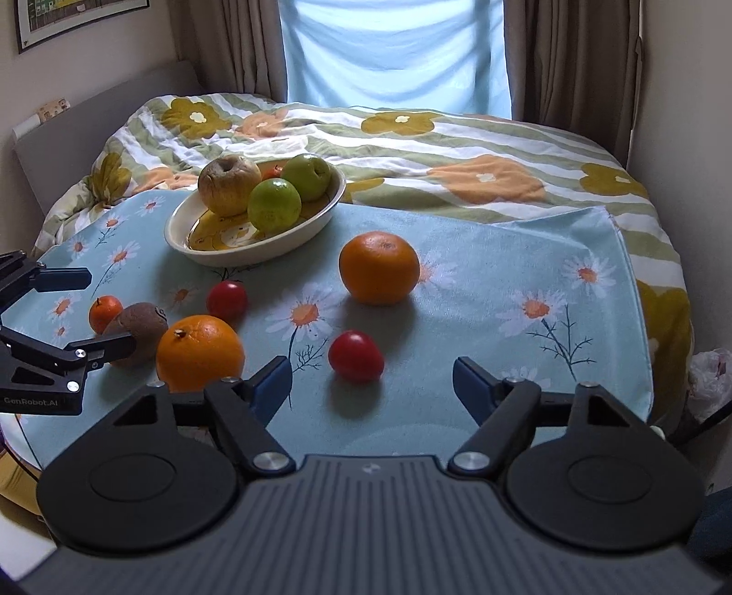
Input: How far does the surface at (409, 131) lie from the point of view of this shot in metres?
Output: about 1.007 m
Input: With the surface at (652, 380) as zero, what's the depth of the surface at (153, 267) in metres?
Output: about 0.166 m
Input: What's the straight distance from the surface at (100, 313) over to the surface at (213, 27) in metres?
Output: about 1.755 m
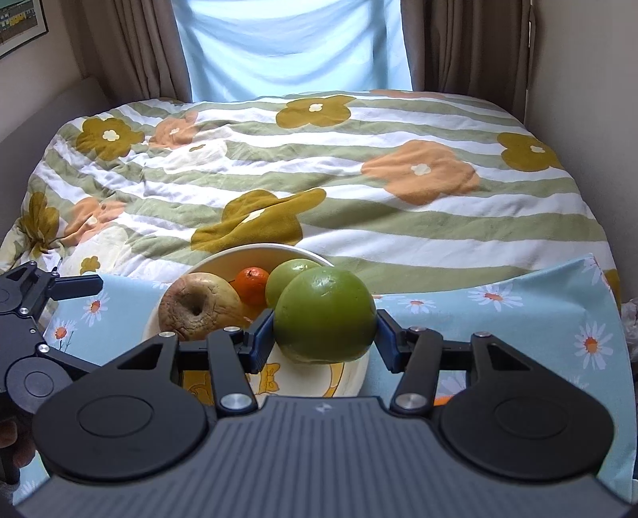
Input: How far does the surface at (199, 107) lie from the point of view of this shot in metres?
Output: about 1.093 m
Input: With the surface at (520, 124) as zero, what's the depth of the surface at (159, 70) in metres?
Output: about 0.309 m
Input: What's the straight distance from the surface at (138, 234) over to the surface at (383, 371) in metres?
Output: about 0.705 m
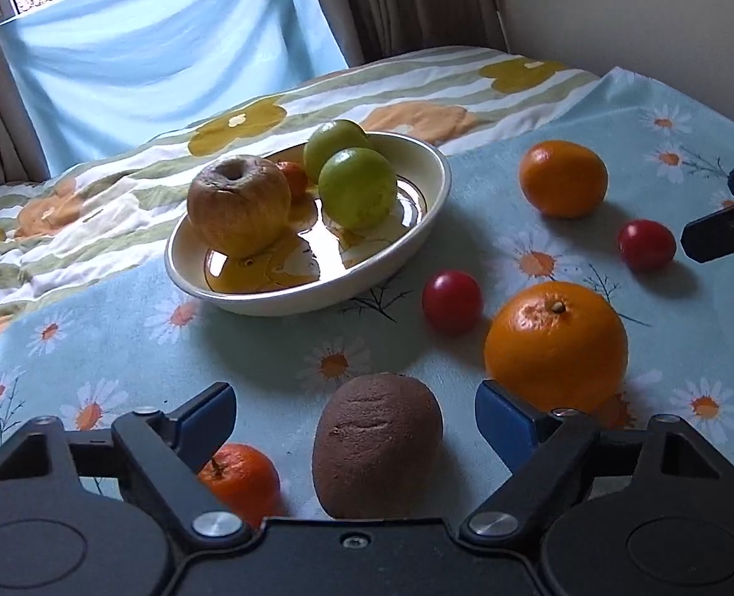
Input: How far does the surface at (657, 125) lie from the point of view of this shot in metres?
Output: about 0.348 m
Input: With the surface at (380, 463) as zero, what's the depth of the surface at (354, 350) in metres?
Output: about 0.097 m
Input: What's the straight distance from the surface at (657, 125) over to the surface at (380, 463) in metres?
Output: about 0.391 m
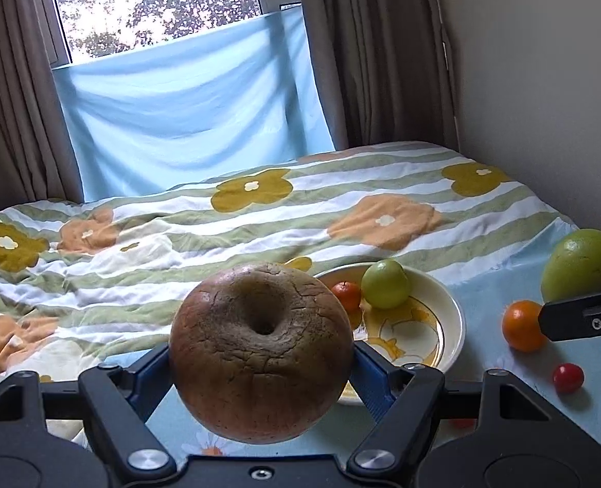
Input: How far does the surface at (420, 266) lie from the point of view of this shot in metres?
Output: about 0.783 m
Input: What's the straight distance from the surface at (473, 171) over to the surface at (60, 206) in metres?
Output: about 1.527 m
